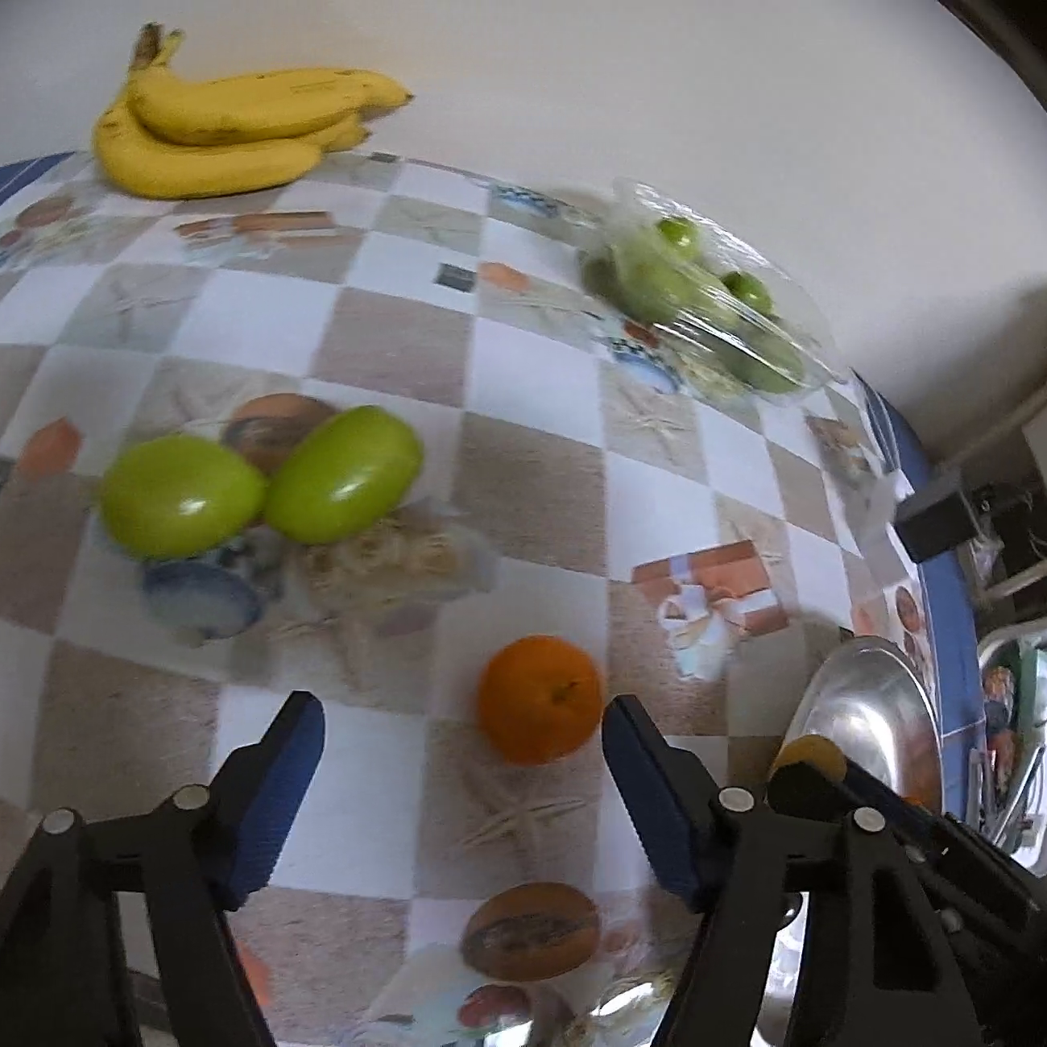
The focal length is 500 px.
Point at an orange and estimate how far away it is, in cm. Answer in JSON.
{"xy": [541, 689], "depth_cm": 13.3}
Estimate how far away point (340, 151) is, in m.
0.263
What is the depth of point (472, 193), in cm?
27.5
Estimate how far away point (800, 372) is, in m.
0.247
